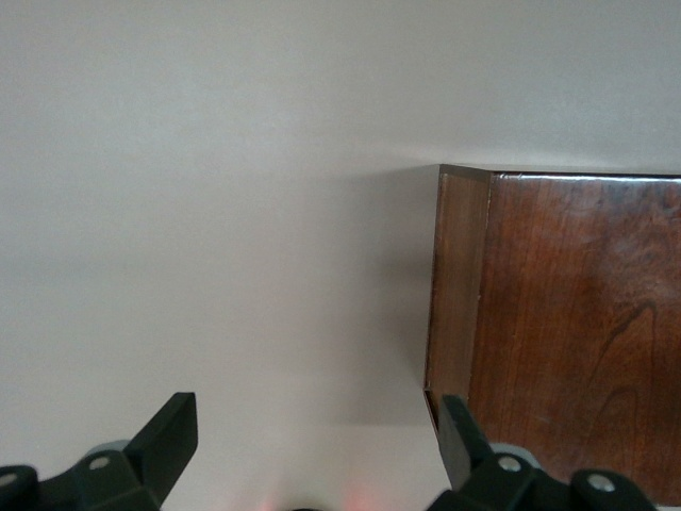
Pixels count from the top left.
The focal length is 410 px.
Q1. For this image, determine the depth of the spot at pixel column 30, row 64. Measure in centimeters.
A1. 54 cm

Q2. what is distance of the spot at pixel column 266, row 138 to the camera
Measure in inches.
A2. 22 in

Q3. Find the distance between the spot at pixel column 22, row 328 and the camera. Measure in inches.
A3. 25 in

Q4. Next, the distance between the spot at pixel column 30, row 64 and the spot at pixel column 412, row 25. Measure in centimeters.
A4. 50 cm

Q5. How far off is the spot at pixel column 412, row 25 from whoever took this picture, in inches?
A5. 21 in

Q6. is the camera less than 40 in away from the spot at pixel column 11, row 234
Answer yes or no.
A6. yes

